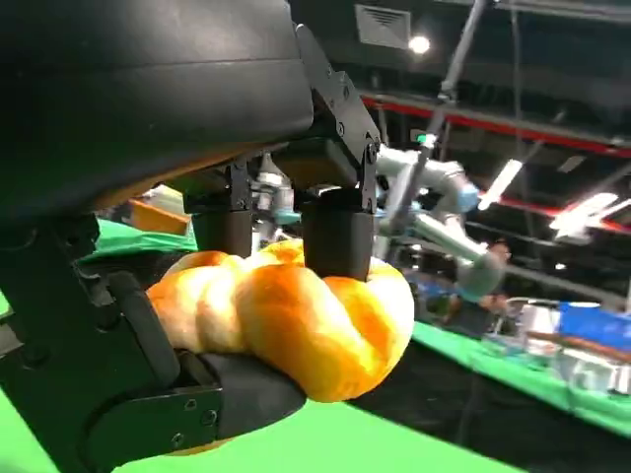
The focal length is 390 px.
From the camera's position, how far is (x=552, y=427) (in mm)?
730

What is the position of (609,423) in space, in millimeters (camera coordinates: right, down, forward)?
(537, 346, 713)

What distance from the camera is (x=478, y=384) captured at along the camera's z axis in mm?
752

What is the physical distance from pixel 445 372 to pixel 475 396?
7.3 cm

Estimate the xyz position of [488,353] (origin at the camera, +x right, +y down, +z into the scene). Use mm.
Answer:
(359, 248, 827)

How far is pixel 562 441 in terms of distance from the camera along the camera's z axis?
2.377 feet

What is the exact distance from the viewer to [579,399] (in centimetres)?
72.7

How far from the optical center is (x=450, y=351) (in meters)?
0.754

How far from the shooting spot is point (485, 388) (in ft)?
2.459

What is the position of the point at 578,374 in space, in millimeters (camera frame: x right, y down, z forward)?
(511, 274, 763)

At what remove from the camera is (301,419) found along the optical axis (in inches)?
14.46

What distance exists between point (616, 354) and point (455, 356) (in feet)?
1.199

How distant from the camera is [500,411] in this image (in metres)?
0.742

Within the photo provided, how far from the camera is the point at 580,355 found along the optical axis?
2.650 feet

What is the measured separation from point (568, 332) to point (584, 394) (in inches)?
7.02

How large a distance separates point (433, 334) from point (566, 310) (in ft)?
1.101
